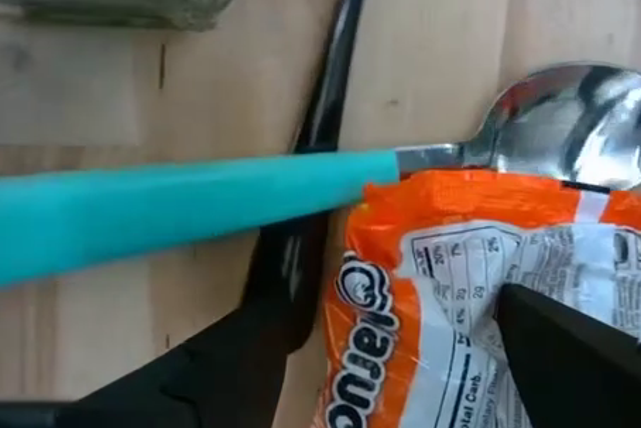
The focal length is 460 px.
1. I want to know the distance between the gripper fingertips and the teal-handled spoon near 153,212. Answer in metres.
0.058
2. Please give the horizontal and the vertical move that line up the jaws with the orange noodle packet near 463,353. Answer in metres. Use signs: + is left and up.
(-0.013, -0.003)
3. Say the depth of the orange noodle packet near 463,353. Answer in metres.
0.096
